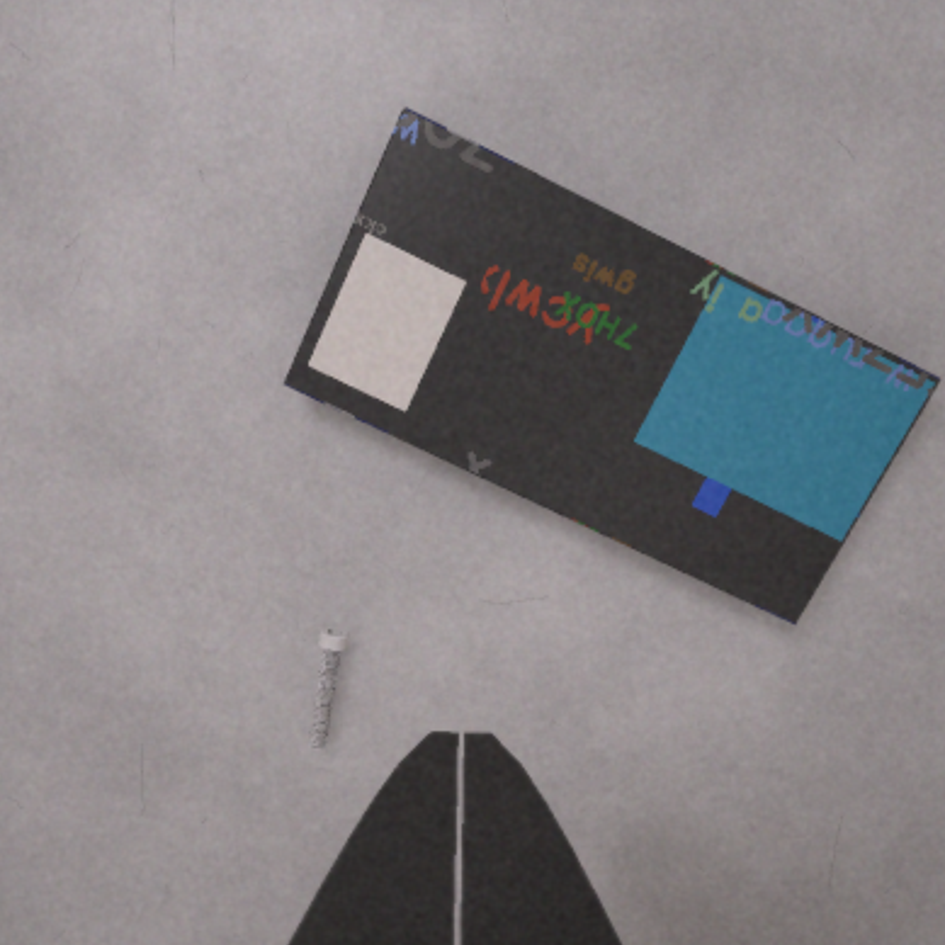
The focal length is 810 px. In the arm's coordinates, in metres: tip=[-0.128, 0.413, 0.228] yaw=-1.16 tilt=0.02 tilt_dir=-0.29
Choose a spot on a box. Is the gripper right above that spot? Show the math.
Box: pixel (603, 370)
Going straight down, the gripper lands at: (459, 528)
Offset right in the image ≈ 0.041 m
Offset up in the image ≈ 0.053 m
Image right, in the arm's axes = (cos(yaw), sin(yaw)) = (cos(-1.16), sin(-1.16)) = (0.399, -0.917)
Image up, in the arm's axes = (-sin(yaw), cos(yaw)) = (0.917, 0.399)
Move = offset right × image right + offset up × image up = 0.041 × (0.399, -0.917) + 0.053 × (0.917, 0.399) = (0.065, -0.016) m
Target = tip + move = (-0.128, 0.413) + (0.065, -0.016) = (-0.063, 0.397) m
Distance to move = √(0.065² + (-0.016)²) = 0.067 m
Lined up (within 0.02 m)? 0.067 ≥ 0.02, so no
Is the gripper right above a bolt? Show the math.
Bolt: pixel (326, 683)
Going straight down, the gripper lands at: (459, 528)
Offset right in the image ≈ -0.042 m
Offset up in the image ≈ -0.051 m
Image right, in the arm's axes = (cos(yaw), sin(yaw)) = (cos(-1.16), sin(-1.16)) = (0.399, -0.917)
Image up, in the arm's axes = (-sin(yaw), cos(yaw)) = (0.917, 0.399)
Move = offset right × image right + offset up × image up = -0.042 × (0.399, -0.917) + (-0.051) × (0.917, 0.399) = (-0.064, 0.018) m
Target = tip + move = (-0.128, 0.413) + (-0.064, 0.018) = (-0.192, 0.431) m
Distance to move = √((-0.064)² + 0.018²) = 0.066 m
Lined up (within 0.02 m)? 0.066 ≥ 0.02, so no
